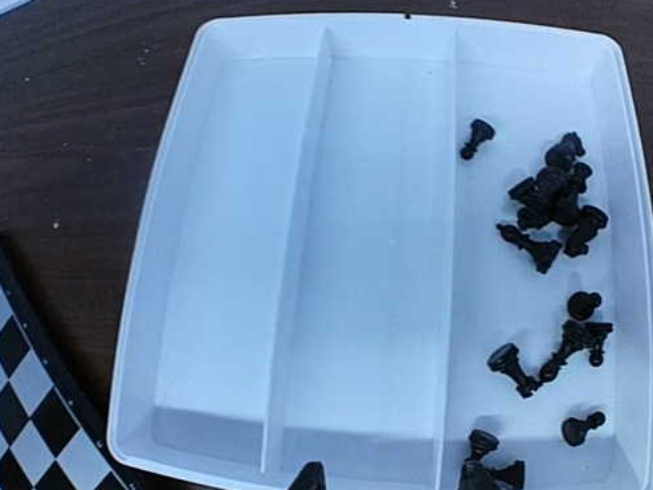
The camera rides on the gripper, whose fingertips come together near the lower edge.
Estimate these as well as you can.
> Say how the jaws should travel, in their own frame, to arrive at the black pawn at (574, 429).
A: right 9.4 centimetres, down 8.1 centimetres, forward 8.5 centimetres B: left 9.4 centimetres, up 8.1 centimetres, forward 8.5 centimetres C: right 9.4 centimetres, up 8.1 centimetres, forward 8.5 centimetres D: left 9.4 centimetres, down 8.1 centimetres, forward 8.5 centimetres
A: right 9.4 centimetres, down 8.1 centimetres, forward 8.5 centimetres
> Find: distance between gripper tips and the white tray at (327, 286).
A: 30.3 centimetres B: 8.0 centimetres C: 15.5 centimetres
C: 15.5 centimetres
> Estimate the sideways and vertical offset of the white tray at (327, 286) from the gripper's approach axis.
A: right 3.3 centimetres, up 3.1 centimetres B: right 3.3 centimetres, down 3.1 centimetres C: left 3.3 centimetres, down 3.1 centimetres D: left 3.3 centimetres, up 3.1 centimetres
C: left 3.3 centimetres, down 3.1 centimetres
